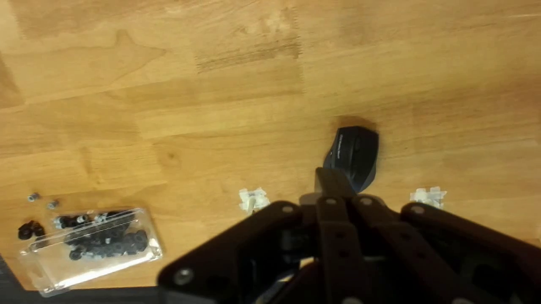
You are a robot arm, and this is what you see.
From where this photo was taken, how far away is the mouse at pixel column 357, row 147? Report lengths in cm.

39.5

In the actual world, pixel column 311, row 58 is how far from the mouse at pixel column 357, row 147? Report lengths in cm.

12.6

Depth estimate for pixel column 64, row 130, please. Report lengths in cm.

46.5

